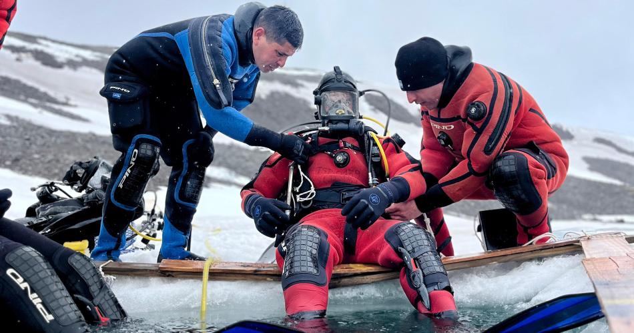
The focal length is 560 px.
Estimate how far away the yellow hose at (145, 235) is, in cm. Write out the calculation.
Endpoints: (128, 226), (160, 241)
Physical size ≈ 28.5 cm
Size in the image = sqrt((160 - 128)^2 + (241 - 226)^2) = 35 px
Distance = focal length * physical size / size in the image = 560 * 28.5 / 35 = 456.0 cm
